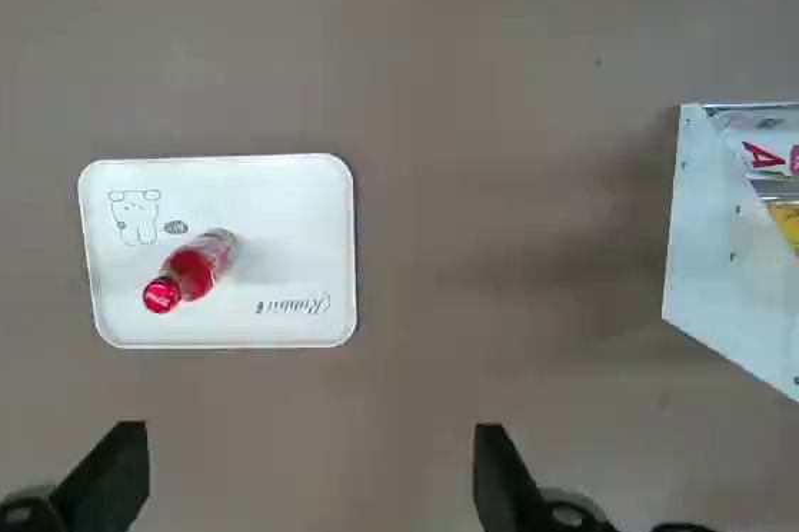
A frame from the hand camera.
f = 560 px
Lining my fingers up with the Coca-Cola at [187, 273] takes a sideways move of 14 cm left.
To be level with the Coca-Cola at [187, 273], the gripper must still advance 34 cm.
